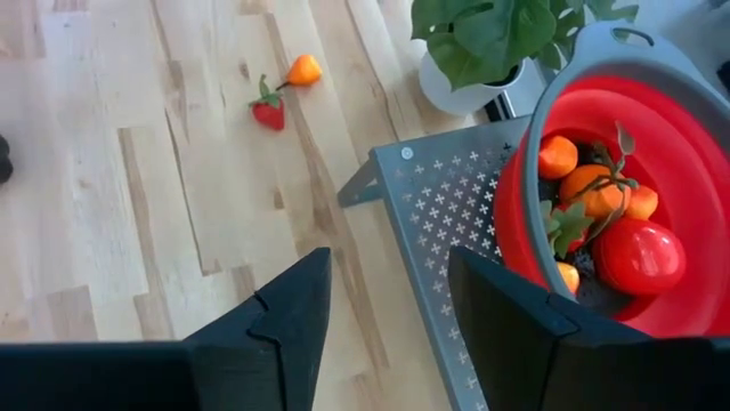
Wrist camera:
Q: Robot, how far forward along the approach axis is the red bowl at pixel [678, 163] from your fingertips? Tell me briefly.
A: Estimated 17 cm.
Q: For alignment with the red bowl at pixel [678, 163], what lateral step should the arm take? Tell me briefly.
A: About 22 cm right.
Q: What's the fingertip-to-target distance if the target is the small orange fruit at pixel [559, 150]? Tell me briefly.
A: About 21 cm straight-line.
